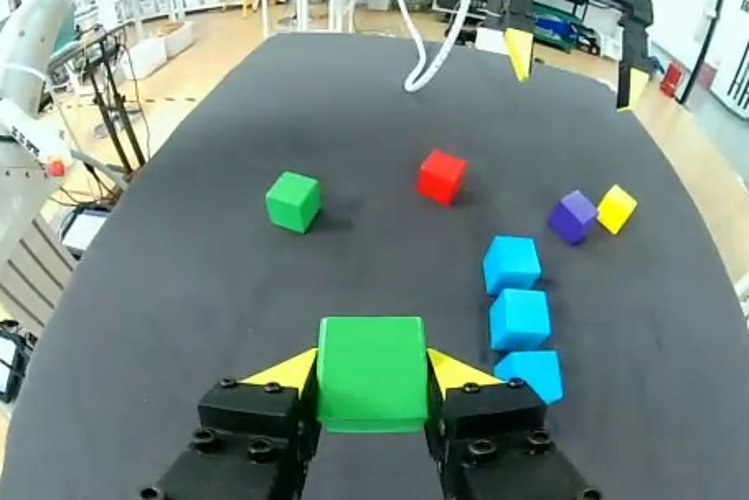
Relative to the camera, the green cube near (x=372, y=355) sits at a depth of 3 inches.
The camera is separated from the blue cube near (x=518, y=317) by 8 inches.
